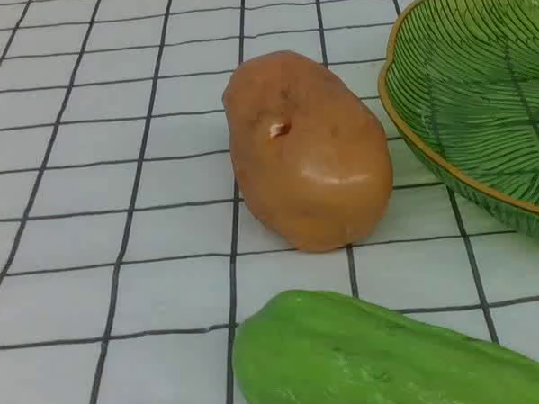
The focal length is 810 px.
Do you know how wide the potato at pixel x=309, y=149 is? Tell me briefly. Somewhere near 62 millimeters.
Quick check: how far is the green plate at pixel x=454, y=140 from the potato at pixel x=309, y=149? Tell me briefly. 111 millimeters
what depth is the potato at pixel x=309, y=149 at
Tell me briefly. 297 millimeters, roughly.
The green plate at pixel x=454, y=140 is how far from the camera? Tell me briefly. 383 millimeters, roughly.
